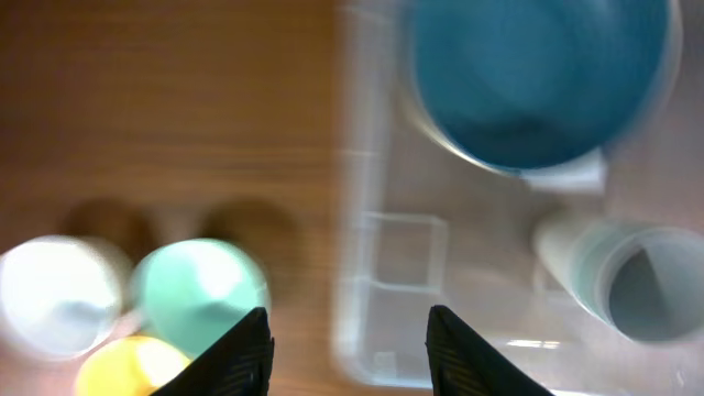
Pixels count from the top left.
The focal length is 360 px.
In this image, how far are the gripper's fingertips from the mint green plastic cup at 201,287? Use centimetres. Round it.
It measures 33 centimetres.
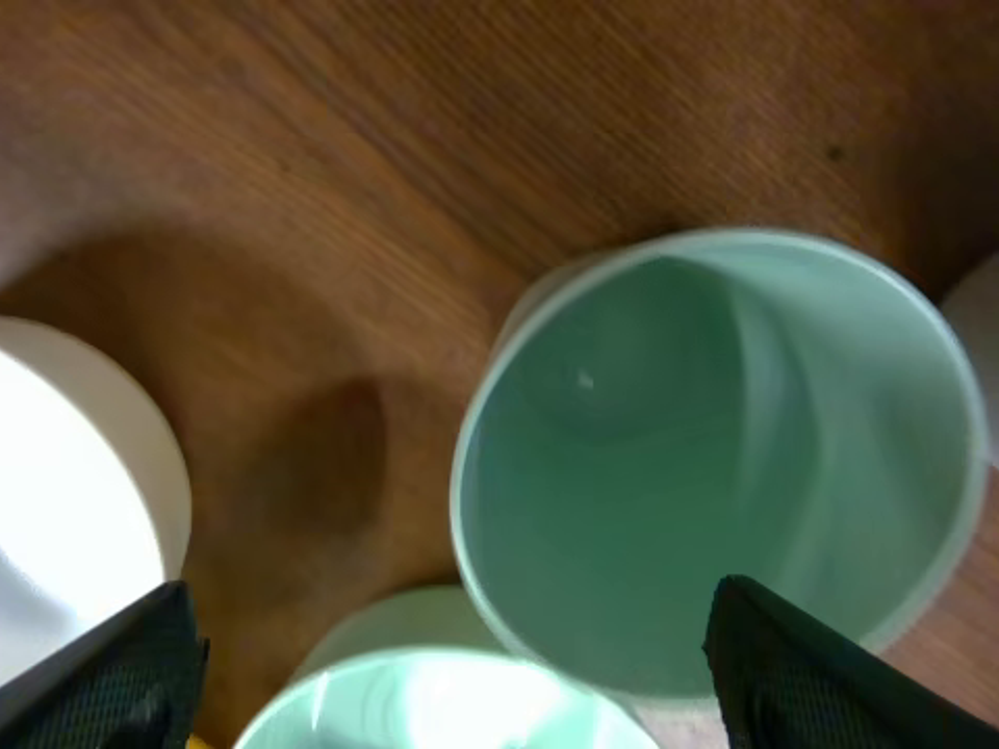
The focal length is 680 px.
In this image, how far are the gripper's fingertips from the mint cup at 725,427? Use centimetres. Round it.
It measures 10 centimetres.
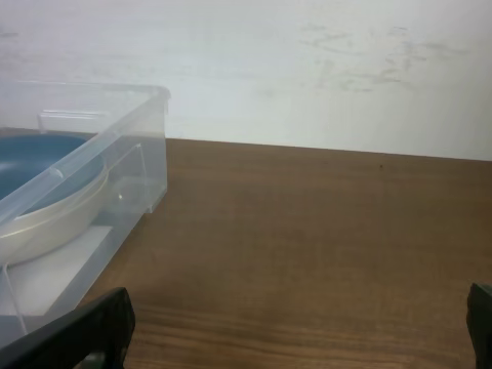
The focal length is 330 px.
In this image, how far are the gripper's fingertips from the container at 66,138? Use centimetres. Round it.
It measures 44 centimetres.
